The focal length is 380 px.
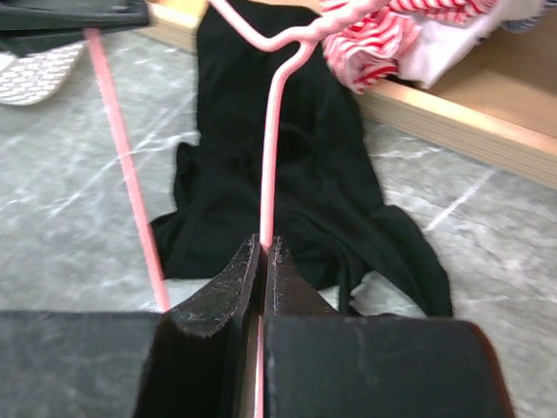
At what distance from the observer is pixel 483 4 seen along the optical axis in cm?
28.0

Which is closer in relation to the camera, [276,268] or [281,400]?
[281,400]

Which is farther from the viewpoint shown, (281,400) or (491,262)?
(491,262)

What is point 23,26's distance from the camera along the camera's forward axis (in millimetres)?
194

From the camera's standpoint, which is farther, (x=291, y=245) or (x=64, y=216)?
(x=64, y=216)

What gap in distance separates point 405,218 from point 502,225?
8.8 centimetres

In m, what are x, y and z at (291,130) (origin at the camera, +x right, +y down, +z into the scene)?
(0.012, -0.072, 0.350)

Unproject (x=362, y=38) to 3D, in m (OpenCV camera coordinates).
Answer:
(0.071, -0.144, 0.317)

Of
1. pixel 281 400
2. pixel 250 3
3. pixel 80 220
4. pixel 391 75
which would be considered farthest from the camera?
pixel 80 220

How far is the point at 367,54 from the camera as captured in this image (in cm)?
29.5

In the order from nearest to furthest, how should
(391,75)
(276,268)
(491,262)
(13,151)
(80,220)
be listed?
1. (276,268)
2. (491,262)
3. (391,75)
4. (80,220)
5. (13,151)

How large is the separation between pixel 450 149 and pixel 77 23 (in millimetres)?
326

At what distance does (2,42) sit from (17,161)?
31.8 centimetres

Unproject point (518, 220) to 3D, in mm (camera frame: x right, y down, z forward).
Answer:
(214, 10, 336)

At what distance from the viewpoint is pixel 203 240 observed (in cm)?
35.0

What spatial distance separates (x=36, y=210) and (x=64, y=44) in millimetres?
295

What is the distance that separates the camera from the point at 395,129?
0.39 metres

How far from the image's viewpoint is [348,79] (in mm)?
310

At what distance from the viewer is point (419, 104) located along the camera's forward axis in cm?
33.3

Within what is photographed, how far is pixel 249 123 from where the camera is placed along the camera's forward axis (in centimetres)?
39.6

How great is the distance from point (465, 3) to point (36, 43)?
31.0cm

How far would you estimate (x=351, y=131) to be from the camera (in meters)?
0.34

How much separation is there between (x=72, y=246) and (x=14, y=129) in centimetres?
20.2
